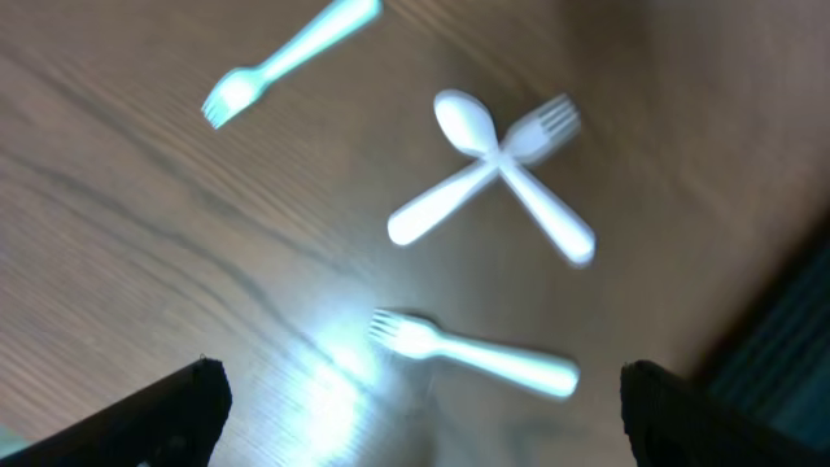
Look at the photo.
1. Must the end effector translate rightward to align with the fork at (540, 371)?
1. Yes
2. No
1
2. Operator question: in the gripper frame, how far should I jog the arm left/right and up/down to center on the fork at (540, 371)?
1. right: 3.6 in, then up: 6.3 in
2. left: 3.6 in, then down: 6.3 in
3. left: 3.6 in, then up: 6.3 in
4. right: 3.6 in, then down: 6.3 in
4
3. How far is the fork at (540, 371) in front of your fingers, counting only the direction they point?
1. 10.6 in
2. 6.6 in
2
